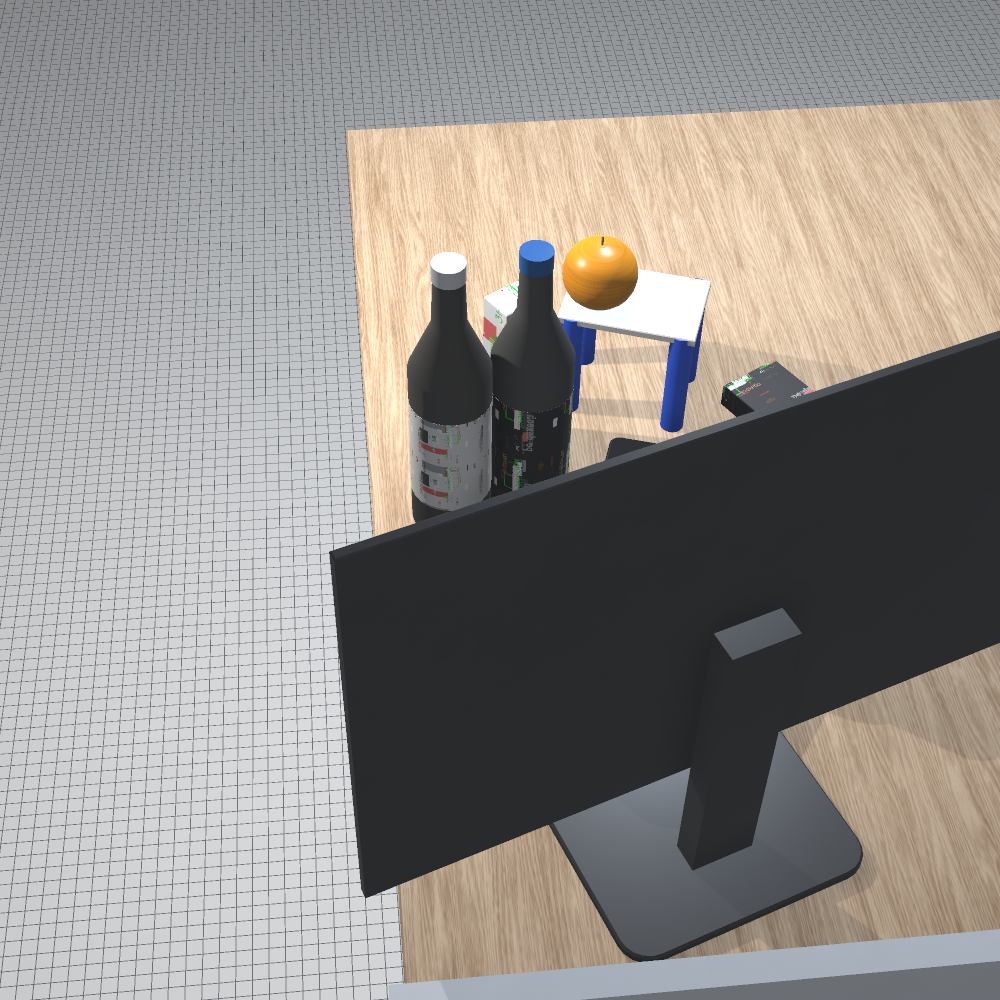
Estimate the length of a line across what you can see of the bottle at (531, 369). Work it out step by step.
Actual span ~ 7.2 cm
Endpoints: (493, 369), (574, 369)
Span in pixels = 574 - 493 = 81 px
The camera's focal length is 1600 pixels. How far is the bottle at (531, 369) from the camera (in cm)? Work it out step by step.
Distance from the camera = focal length * actual span / span in pixels = 1600 * 7.2 / 81 = 142.2 cm
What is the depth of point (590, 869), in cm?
127.0
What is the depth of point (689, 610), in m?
1.061
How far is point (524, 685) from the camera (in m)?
1.035
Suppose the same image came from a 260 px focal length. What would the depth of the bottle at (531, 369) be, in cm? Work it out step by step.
Distance from the camera = focal length * actual span / span in pixels = 260 * 7.2 / 81 = 23.1 cm
